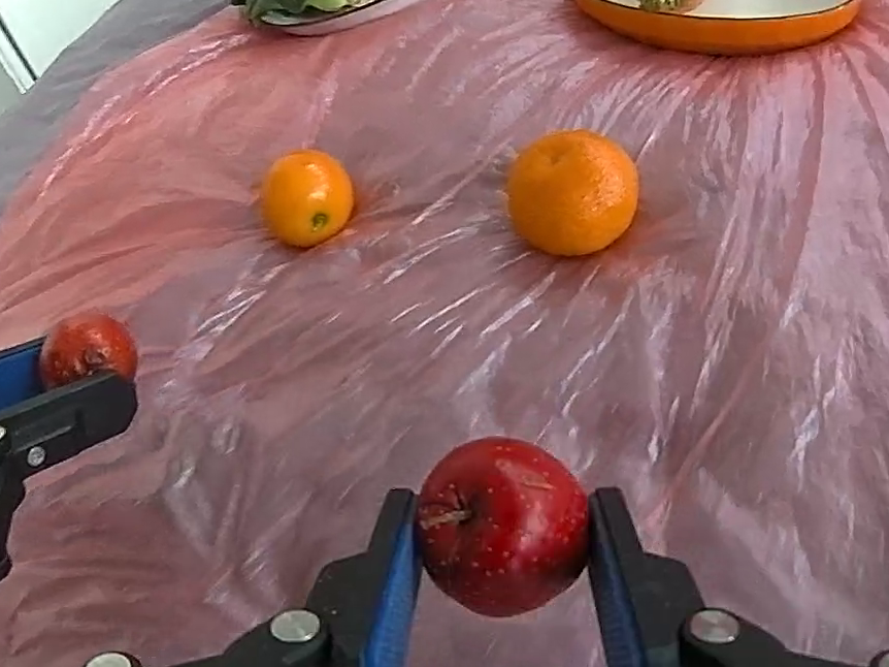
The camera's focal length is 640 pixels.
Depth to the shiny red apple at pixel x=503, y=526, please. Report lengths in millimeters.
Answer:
99
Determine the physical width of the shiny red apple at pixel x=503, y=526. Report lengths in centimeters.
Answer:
2.9
